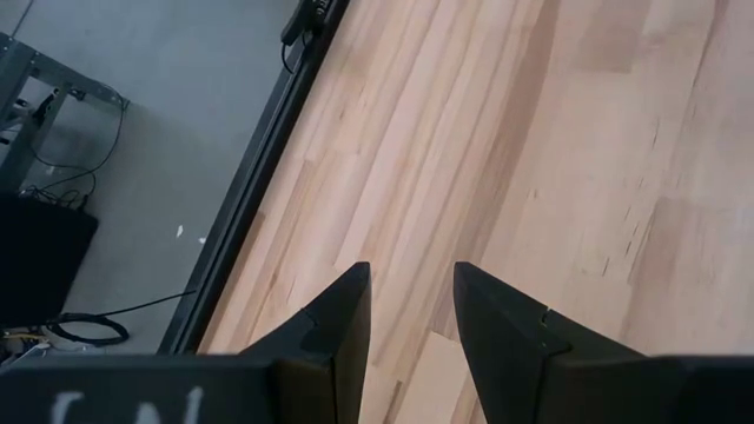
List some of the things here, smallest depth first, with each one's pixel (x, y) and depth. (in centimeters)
black cable: [53, 325]; 179.8 cm
grey metal frame: [19, 61]; 190.5 cm
black box: [43, 246]; 191.4 cm

